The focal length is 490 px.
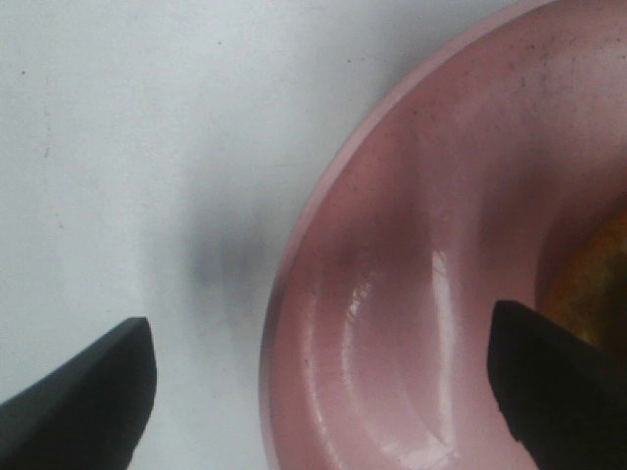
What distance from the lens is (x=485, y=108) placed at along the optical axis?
134 mm

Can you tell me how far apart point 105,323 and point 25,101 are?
0.255 feet

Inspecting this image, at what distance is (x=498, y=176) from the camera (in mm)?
138

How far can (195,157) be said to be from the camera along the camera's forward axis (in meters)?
0.145

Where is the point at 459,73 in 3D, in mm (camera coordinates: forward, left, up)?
(132, -39, 39)

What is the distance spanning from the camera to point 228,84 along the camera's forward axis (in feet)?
0.465

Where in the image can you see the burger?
(597, 279)

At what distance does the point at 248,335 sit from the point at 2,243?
77 mm

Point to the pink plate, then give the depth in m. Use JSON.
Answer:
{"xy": [411, 295], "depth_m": 0.146}

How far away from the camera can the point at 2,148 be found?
14.0cm

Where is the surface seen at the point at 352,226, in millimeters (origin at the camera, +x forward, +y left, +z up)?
(141, -11, -3)

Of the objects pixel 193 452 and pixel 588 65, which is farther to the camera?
pixel 193 452

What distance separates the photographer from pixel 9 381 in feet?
0.251

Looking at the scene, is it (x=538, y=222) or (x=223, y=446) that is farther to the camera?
(x=223, y=446)

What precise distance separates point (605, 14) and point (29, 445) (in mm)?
156

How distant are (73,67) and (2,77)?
0.065 ft

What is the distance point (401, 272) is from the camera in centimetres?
14.5

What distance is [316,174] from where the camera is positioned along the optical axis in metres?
0.148
